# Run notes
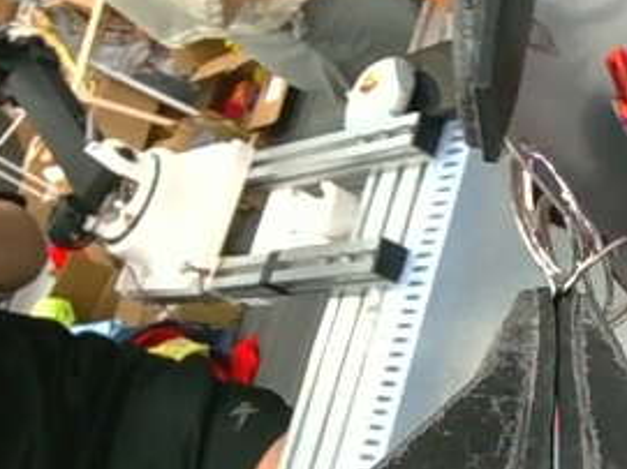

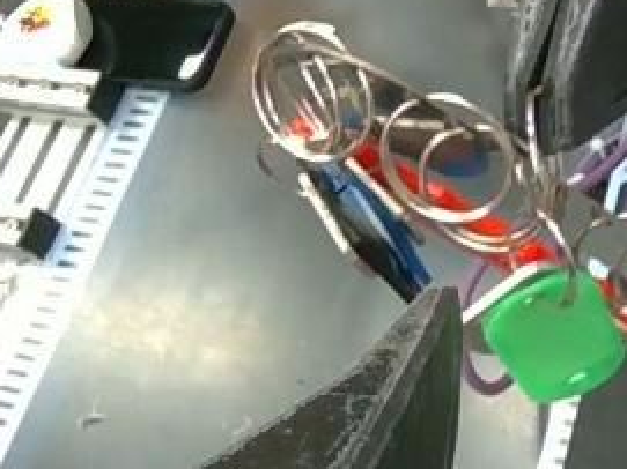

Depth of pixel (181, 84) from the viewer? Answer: It's roughly 755 millimeters from the lens.
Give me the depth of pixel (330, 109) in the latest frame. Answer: It's 184 millimeters away.
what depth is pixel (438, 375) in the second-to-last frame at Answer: Around 693 millimeters.
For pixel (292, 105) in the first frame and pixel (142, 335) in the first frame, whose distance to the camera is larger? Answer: Pixel (292, 105) in the first frame, I'd say.
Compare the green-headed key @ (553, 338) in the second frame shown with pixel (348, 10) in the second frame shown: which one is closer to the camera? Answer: The nearer one is the green-headed key @ (553, 338) in the second frame shown.
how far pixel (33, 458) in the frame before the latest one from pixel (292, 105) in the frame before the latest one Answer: approx 1944 millimeters
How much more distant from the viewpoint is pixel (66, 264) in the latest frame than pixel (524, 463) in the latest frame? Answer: It's 191 millimeters deeper.
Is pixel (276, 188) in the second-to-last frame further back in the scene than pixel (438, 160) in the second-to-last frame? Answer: yes
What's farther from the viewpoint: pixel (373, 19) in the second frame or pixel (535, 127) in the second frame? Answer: That's pixel (373, 19) in the second frame.
